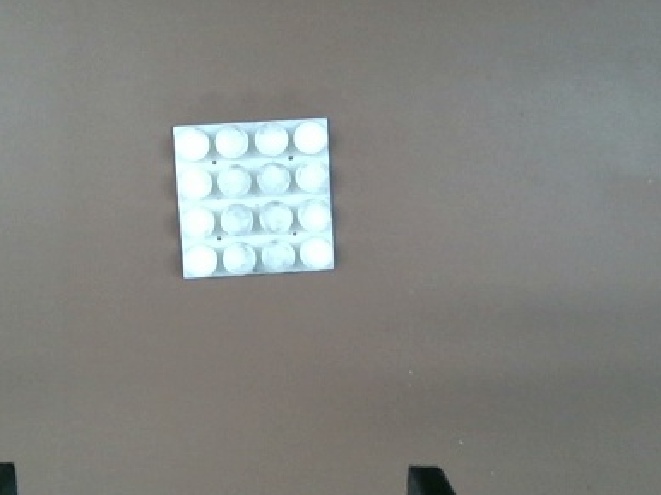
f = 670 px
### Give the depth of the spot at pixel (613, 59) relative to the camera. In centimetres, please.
It's 58.0 cm away.

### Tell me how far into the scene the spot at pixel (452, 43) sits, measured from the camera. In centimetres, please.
Looks like 56.1 cm.

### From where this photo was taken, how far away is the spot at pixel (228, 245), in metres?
0.549 m.

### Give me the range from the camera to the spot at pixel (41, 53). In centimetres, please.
Approximately 51.7 cm.

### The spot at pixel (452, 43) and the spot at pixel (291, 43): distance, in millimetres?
It's about 134 mm.

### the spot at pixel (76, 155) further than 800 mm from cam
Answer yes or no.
No

